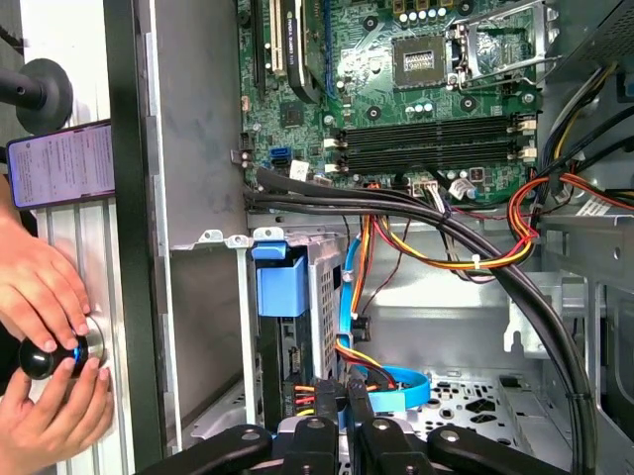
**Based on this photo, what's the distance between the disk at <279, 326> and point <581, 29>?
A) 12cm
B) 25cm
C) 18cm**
B) 25cm

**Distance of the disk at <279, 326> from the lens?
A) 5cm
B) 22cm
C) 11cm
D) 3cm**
B) 22cm

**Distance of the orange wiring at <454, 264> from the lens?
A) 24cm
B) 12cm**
A) 24cm

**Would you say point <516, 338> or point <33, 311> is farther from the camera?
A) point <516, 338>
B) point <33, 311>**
B) point <33, 311>

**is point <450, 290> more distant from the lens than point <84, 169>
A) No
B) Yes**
A) No

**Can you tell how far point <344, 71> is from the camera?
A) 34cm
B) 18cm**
A) 34cm

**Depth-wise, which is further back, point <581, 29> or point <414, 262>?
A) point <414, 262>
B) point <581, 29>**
A) point <414, 262>

